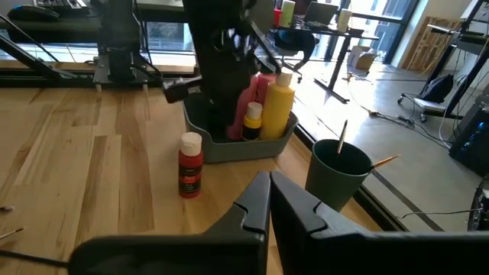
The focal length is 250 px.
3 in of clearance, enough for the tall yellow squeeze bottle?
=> Yep.
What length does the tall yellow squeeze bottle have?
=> It comes to about 5 in.
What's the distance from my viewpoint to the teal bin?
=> Roughly 17 in from the viewpoint.
